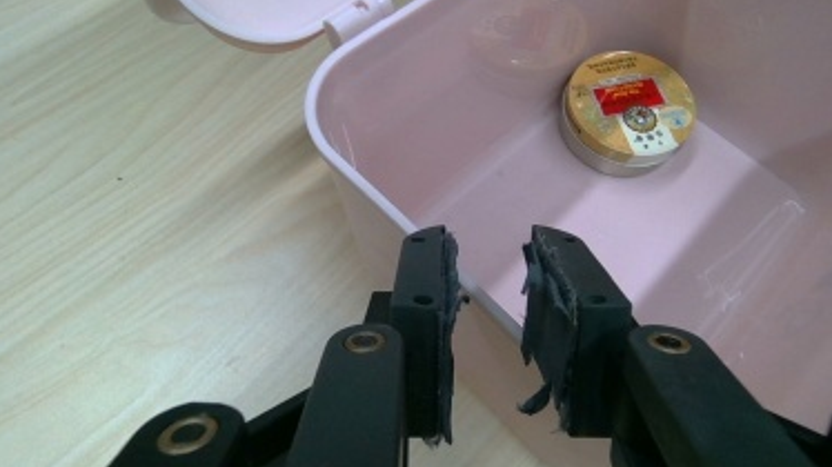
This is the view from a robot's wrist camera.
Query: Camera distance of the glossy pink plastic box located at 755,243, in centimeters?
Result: Estimated at 25.2 centimeters.
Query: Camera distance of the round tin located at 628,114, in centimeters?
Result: Estimated at 25.3 centimeters.
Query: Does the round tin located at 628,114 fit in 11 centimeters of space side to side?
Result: yes
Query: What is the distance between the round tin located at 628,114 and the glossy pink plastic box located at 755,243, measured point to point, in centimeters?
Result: Best guess: 9.5 centimeters.
